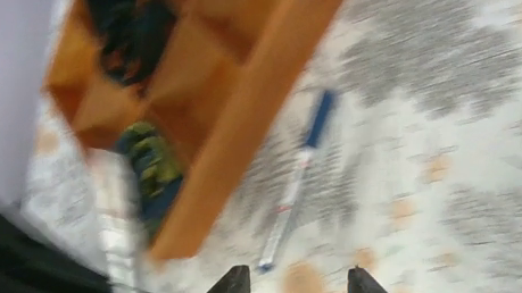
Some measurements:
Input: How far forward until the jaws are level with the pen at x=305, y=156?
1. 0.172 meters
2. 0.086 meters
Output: 1
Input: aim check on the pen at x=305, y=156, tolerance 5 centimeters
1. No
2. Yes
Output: 1
